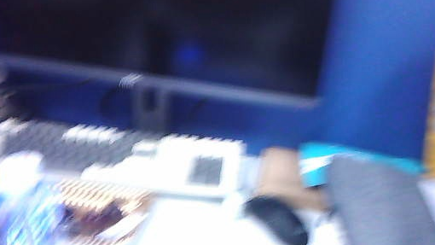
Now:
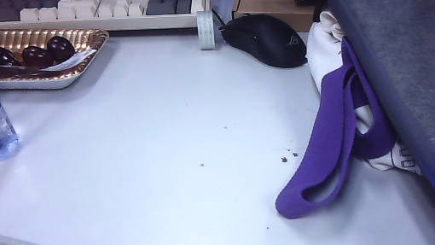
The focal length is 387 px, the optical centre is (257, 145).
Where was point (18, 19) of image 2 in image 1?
[79, 177]
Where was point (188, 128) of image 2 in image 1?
out of view
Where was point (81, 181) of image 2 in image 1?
out of view
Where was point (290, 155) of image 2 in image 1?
out of view
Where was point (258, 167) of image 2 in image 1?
out of view
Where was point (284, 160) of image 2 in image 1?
out of view
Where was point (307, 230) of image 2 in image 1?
out of view
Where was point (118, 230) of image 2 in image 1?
out of view
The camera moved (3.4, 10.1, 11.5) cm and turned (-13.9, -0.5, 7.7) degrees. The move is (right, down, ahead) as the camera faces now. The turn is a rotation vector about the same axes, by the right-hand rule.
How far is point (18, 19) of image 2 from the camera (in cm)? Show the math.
Match in image 1: (79, 177)
Lens distortion: small
Corrected for the turn = (79, 177) rotated by (13.9, 0.5, -7.7) degrees = (82, 106)
Parallax in y = 106 - 19 = 87 px
Pixels from centre = 106 - 145 = -39 px
Depth = (focal length * move down - pixels from centre * move ahead) / parallax = (387 * 10.1 - (-39) * 11.5) / 87 = (3908.7 - (-448.5)) / 87 = 4357.2 / 87 = 50.1 cm
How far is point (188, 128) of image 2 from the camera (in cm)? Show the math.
Match in image 1: out of view, so can't triangulate
Depth by eye ≈ 36.7 cm
